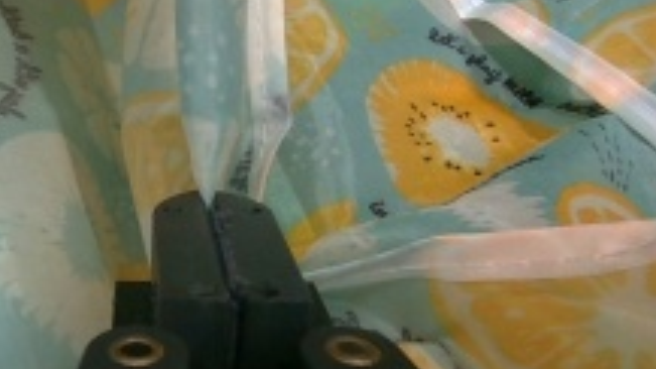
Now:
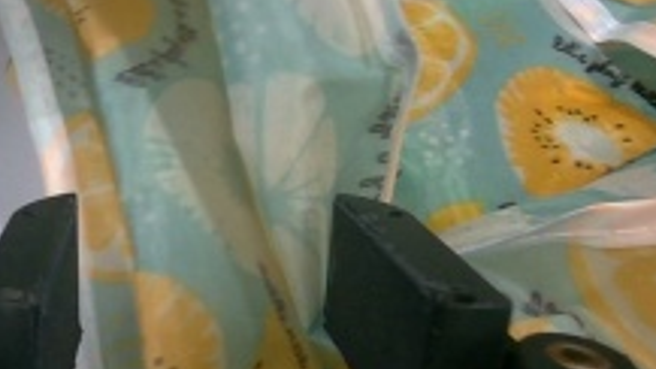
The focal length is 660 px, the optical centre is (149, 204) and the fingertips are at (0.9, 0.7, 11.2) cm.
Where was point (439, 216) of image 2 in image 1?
[308, 220]
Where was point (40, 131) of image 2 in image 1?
out of view
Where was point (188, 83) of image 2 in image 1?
[26, 138]
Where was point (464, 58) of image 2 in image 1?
[333, 53]
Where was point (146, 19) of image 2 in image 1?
out of view
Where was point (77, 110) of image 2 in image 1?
out of view
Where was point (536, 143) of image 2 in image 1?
[410, 139]
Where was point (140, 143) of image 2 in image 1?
out of view
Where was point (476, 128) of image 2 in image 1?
[344, 125]
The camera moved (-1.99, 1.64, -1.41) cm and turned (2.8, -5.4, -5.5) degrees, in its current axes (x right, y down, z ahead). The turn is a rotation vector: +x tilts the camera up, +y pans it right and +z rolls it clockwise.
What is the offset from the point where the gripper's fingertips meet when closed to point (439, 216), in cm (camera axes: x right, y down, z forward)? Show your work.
In image 1: (308, 220)
Lens distortion: small
With the camera's turn undone = (308, 220) rotated by (-2.8, 5.4, 5.5) degrees = (372, 272)
Shift in x = 372 - 439 = -67 px
Pixels from centre = 372 - 149 = 223 px
Depth = (focal length * move right - pixels from centre * move ahead) / shift = (660 * (-1.99) - 223 * (-1.41)) / (-67) = (-1313.4 - (-314.43)) / (-67) = -998.97 / (-67) = 14.9 cm
Right of the camera = (x - centre x) * depth / focal length = (439 - 149) * 14.9 / 660 = 6.5 cm
Down from the camera = (y - centre y) * depth / focal length = (216 - 204) * 14.9 / 660 = 0.3 cm
From the fingertips = (right, down, depth) - fingertips = (6.5, 0.3, 14.9) - (0.9, 0.7, 11.2) = (5.6, -0.4, 3.7) cm
Would closing now pinch that exact spot? no
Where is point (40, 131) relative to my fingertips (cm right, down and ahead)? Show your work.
In image 1: out of view, so can't triangulate
Estimated depth: about 13.6 cm
Right of the camera = (x - centre x) * depth / focal length = (40 - 149) * 13.6 / 660 = -2.2 cm
Down from the camera = (y - centre y) * depth / focal length = (131 - 204) * 13.6 / 660 = -1.5 cm
From the fingertips = (right, down, depth) - fingertips = (-2.2, -1.5, 13.6) - (0.9, 0.7, 11.2) = (-3.1, -2.2, 2.4) cm
Would closing now pinch that exact spot? no
